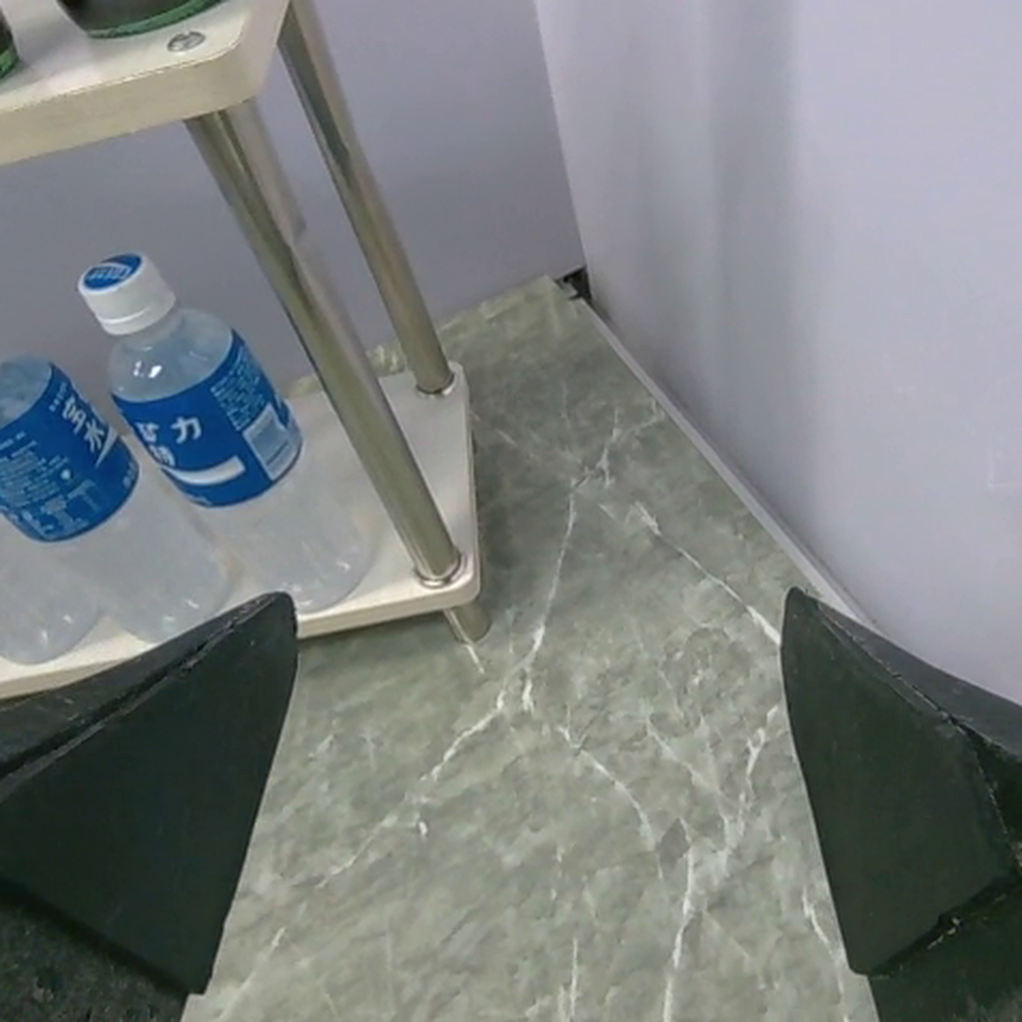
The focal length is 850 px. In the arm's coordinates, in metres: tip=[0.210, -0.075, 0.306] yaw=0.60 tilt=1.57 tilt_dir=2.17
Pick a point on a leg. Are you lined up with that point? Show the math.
Leg: at (234, 144)
Going straight down, the gripper lands at: (683, 980)
Error right in the image: about -0.104 m
Error up in the image: about 0.190 m
Image right, in the arm's axes = (cos(yaw), sin(yaw)) = (cos(0.60), sin(0.60)) = (0.825, 0.565)
Image up, in the arm's axes = (-sin(yaw), cos(yaw)) = (-0.565, 0.825)
Move = error right * image right + error up * image up = -0.104 * (0.825, 0.565) + 0.190 * (-0.565, 0.825) = (-0.193, 0.098) m
Target = tip + move = (0.210, -0.075) + (-0.193, 0.098) = (0.017, 0.023) m
Length of the move = sqrt((-0.193)^2 + 0.098^2) = 0.216 m
Lined up (within 0.02 m)? 0.216 >= 0.02, so no
